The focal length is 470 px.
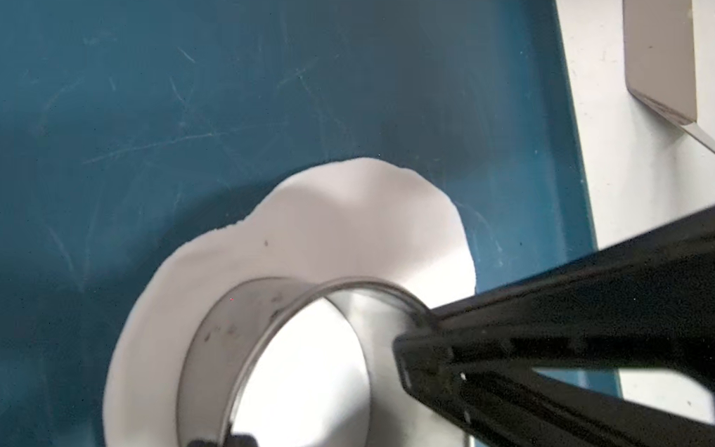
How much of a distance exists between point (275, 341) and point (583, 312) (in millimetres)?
70

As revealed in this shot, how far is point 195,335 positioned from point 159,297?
0.013 meters

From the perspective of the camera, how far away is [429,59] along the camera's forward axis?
0.181 meters

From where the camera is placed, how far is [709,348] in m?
0.083

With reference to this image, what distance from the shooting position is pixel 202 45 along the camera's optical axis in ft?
0.405

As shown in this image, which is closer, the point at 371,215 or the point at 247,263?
the point at 247,263

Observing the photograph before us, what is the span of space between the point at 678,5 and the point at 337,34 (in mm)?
258

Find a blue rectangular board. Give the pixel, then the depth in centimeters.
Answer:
[1, 69], 9.0 centimeters

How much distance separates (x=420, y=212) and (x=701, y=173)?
0.228m

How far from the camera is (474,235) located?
0.189 meters

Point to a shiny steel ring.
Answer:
[223,335]

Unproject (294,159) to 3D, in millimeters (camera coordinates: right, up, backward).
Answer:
(-19, 18, -141)

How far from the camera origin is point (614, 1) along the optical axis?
281mm

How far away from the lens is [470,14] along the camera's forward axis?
7.83 inches

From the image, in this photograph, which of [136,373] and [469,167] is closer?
[136,373]

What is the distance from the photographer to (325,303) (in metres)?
0.141

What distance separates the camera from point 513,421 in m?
0.120

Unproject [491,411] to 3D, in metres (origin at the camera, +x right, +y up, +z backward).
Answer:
(0.027, -0.039, -0.121)

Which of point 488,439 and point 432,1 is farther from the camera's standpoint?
point 432,1
